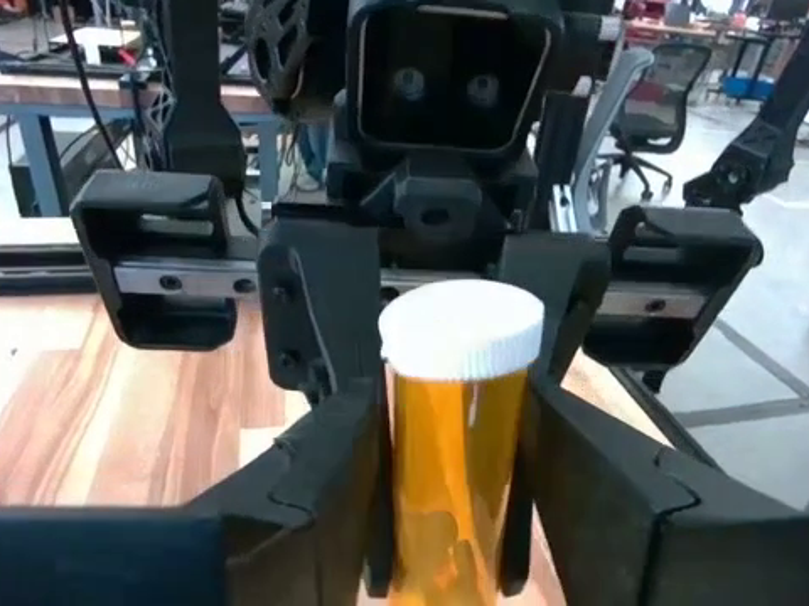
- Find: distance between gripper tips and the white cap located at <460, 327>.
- approximately 0.024 m
